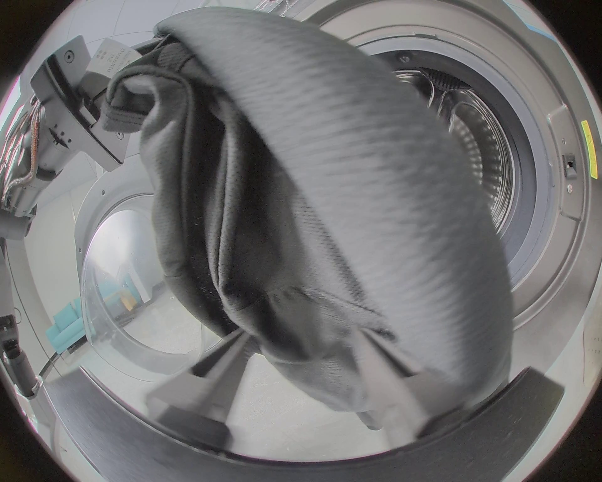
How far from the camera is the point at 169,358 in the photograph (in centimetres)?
20.8
